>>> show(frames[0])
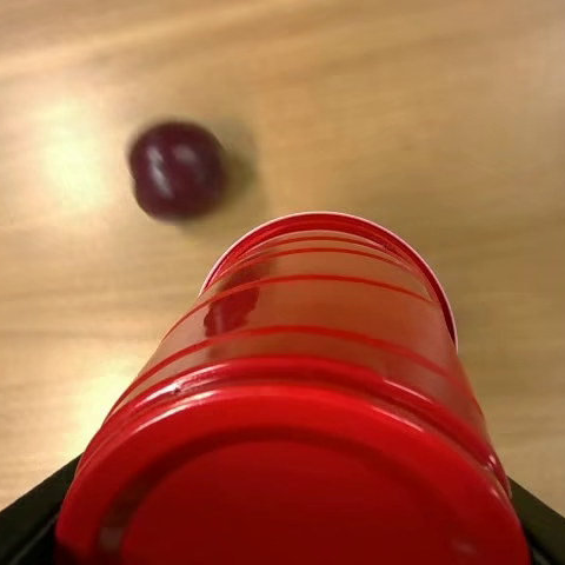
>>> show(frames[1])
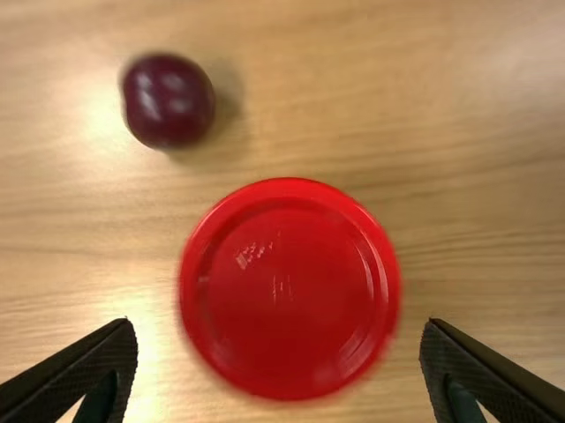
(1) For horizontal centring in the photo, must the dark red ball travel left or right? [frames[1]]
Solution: right
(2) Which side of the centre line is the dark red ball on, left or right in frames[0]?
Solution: left
